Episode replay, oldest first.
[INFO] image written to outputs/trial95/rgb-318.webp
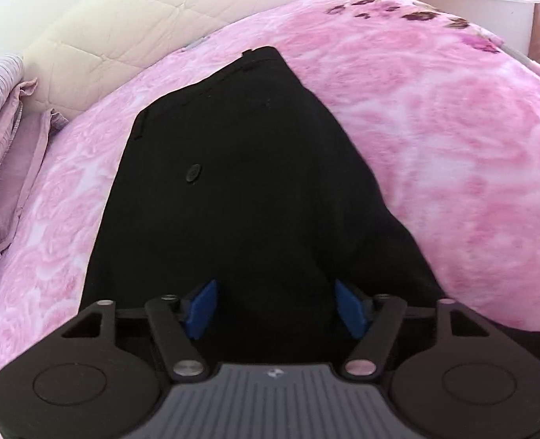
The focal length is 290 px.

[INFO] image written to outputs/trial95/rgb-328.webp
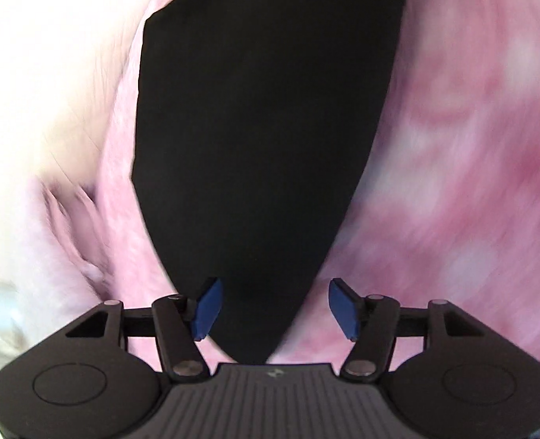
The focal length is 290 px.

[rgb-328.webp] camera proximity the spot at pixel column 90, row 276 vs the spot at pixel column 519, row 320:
The spot at pixel column 519, row 320.
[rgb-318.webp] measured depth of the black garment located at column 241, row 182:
20 centimeters.
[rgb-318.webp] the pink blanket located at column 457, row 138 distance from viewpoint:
17 centimeters.
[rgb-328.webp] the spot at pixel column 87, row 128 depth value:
77 centimeters.
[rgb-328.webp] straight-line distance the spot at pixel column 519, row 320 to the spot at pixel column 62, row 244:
81 centimeters.
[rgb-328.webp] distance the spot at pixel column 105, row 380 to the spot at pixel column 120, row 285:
58 centimeters.
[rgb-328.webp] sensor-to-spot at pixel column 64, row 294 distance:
48 centimeters.
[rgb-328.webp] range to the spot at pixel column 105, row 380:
5 centimeters.
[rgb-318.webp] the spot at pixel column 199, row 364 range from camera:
7 centimeters.
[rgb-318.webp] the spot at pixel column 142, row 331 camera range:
9 centimeters.
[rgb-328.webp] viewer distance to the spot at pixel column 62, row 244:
60 centimeters.
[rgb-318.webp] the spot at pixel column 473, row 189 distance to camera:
15 centimeters.
